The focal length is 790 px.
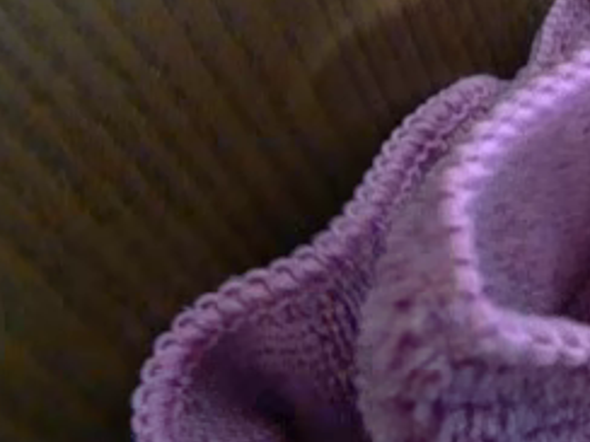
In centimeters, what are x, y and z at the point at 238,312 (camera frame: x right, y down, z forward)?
(-0.6, 0.9, 8.3)

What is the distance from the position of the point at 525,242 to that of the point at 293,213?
0.030 metres

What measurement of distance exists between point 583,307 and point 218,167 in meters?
0.042

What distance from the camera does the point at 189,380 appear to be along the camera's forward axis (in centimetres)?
8.0

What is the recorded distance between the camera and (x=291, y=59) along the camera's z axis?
0.276ft

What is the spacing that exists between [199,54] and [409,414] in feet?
0.130

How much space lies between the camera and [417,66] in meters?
0.097

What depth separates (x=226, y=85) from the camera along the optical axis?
0.261 feet

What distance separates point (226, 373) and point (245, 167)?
0.070 feet

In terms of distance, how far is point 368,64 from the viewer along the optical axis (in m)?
0.092

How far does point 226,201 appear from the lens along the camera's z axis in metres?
0.084

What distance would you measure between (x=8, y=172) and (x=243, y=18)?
0.027 m

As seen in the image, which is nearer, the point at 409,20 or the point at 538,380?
the point at 538,380

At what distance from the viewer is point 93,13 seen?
0.068m

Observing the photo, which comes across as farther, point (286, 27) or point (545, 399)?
point (286, 27)

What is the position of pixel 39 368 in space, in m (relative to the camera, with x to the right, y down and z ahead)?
(-0.023, 0.014, 0.076)

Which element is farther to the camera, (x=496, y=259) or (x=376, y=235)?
(x=376, y=235)

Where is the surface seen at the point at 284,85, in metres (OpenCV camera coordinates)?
(-0.001, -0.015, 0.084)

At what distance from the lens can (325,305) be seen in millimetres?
85

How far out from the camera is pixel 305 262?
0.085m

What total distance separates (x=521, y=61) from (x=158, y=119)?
0.061 metres
